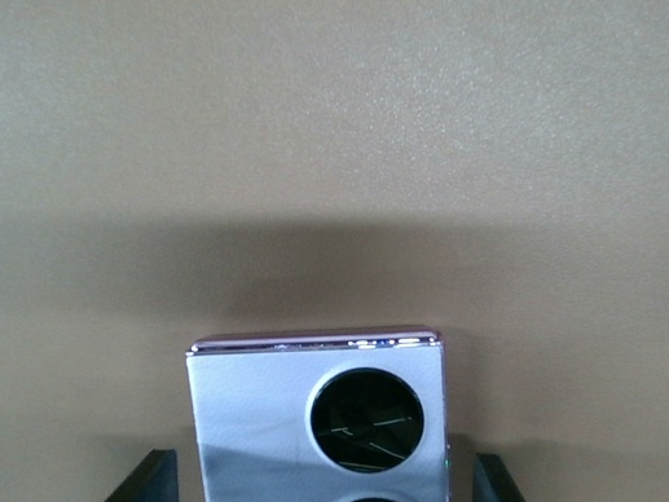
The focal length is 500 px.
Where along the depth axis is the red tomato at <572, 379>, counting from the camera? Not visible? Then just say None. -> None
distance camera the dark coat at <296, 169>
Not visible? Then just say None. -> None
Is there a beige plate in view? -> no
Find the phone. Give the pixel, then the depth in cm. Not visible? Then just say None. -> <317, 465>, 14.2 centimetres
